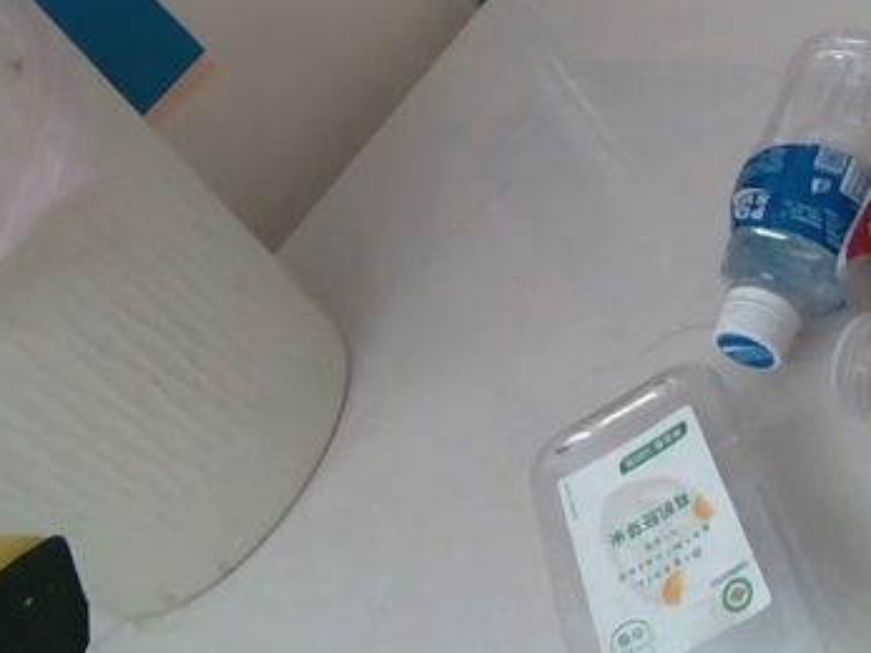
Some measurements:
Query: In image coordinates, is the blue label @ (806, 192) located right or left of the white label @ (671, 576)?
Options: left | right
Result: right
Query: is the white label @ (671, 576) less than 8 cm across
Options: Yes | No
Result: Yes
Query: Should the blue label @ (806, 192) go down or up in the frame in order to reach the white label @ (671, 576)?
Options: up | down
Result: down
